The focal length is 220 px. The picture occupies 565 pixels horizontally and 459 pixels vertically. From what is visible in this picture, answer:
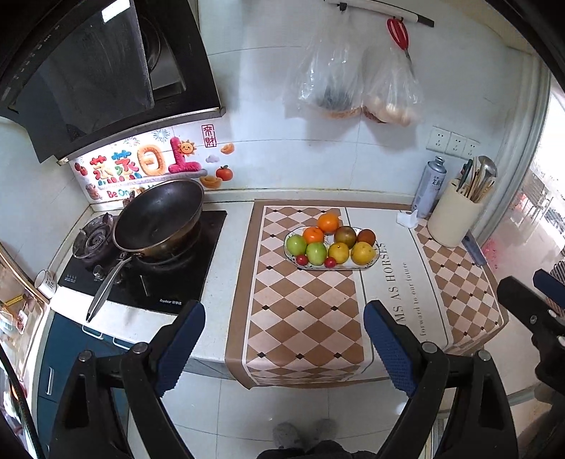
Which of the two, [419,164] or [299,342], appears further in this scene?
[419,164]

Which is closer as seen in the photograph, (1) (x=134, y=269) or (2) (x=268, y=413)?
(1) (x=134, y=269)

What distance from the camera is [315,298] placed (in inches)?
20.35

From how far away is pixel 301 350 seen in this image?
42.4 centimetres

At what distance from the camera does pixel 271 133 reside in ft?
2.07

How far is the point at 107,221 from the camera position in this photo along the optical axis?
69.8 centimetres

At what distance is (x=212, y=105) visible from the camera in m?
0.48

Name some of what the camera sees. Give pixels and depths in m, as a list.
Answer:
- white scrap (406, 218): 0.704 m
- wok (159, 216): 0.648 m
- utensil holder (454, 220): 0.550 m
- spray can (428, 187): 0.640 m

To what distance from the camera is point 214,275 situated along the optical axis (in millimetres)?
573

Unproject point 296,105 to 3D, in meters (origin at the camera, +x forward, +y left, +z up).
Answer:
(0.564, -0.039, 0.360)

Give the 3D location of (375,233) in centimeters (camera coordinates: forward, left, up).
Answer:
(67.3, -30.5, -1.1)

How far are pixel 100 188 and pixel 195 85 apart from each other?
73.7 centimetres

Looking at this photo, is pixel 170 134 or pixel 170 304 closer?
pixel 170 304

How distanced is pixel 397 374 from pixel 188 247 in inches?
23.31

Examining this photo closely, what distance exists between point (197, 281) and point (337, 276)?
0.38 metres

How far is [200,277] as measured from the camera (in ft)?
1.84

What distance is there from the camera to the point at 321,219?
2.040 ft

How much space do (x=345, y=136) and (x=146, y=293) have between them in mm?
759
